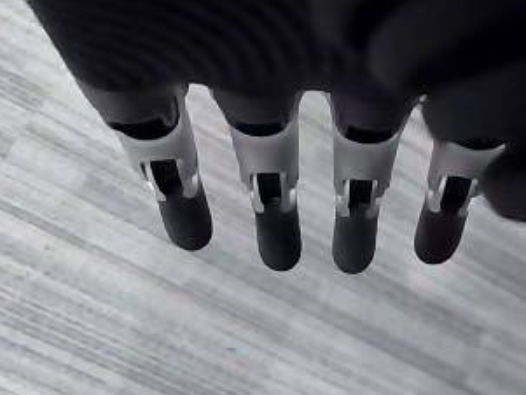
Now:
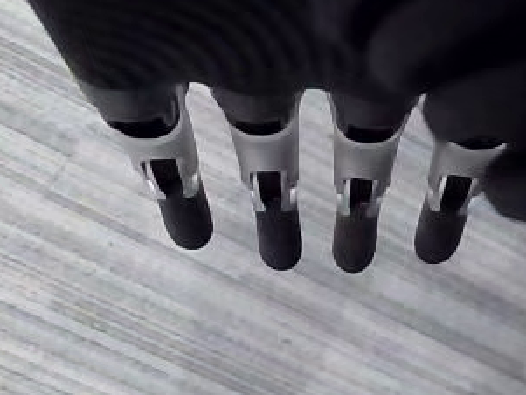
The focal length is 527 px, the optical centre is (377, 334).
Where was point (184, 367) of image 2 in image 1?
[122, 375]
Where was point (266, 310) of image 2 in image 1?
[210, 318]
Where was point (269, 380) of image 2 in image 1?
[212, 389]
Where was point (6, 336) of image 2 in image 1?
out of view
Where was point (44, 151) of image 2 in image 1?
out of view
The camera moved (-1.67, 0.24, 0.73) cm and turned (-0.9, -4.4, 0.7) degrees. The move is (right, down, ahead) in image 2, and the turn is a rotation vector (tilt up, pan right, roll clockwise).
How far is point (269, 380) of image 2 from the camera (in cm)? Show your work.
Match in image 1: (212, 389)
Lens distortion: small
Corrected for the turn = (212, 389) rotated by (0.9, 4.4, -0.7) degrees = (256, 381)
Shift in x = 256 - 269 = -13 px
Pixels from centre = 256 - 377 = -121 px
Depth = (focal length * move right - pixels from centre * move ahead) / shift = (527 * (-1.67) - (-121) * 0.73) / (-13) = (-880.09 - (-88.33)) / (-13) = -791.76 / (-13) = 60.9 cm
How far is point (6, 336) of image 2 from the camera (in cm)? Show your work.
Match in image 1: out of view, so can't triangulate
Depth by eye ~ 55.0 cm
